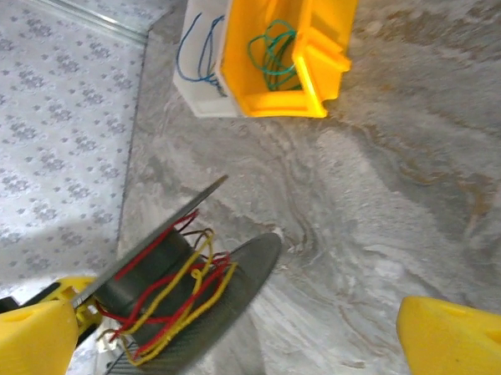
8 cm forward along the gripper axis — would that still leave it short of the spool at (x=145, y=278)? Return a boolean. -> True
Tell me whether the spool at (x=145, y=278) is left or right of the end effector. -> left
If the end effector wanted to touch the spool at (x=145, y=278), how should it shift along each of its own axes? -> Left 5.9 cm, down 7.3 cm, forward 10.1 cm
